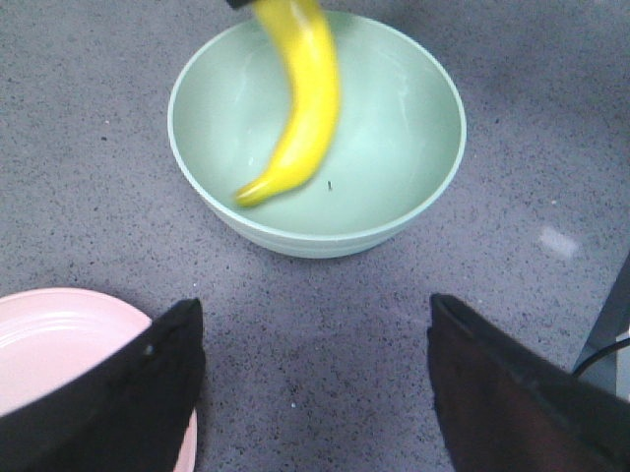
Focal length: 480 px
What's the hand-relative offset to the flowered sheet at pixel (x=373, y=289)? Not in the image
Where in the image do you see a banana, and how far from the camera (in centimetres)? (x=305, y=98), 34.7 centimetres
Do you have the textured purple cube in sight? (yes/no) No
